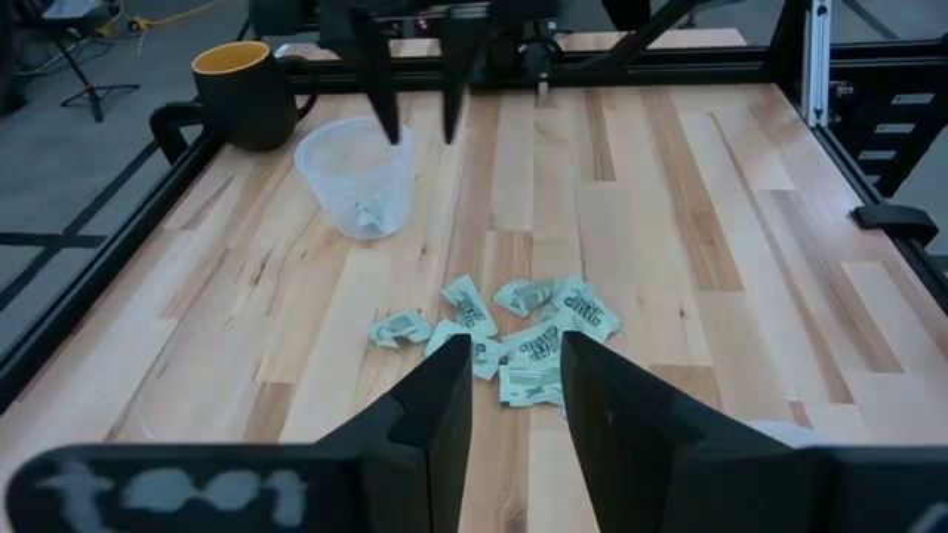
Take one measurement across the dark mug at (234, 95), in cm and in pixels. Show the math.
Real size ≈ 11.6 cm
Edge pixels: (231, 142), (239, 42)
Size in pixels = √((239 - 231)² + (142 - 42)²) = 100 px
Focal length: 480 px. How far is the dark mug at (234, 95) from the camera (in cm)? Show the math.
Distance from the camera = focal length · real size / size in pixels = 480 · 11.6 / 100 = 55.7 cm
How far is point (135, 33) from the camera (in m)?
3.504
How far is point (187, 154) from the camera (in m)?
0.577
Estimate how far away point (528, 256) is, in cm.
44.3
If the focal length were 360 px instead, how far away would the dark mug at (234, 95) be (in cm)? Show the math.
Distance from the camera = focal length · real size / size in pixels = 360 · 11.6 / 100 = 41.8 cm
